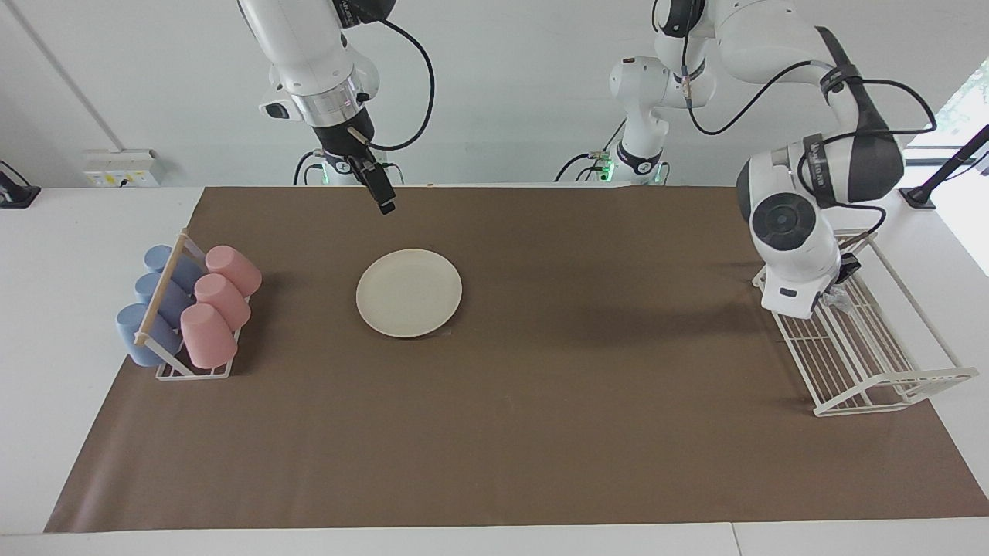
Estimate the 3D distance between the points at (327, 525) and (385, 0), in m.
0.782
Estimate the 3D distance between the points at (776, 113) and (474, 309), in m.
1.574
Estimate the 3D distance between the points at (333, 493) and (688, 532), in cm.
59.8
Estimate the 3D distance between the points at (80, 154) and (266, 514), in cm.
184.4
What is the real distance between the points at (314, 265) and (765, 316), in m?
1.006
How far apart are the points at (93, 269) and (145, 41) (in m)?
0.890
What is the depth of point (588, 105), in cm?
177.4
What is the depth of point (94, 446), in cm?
84.2
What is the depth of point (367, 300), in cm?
102.0
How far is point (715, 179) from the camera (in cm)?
212.4
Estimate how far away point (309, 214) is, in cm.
118.1
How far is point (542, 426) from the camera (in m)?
0.883
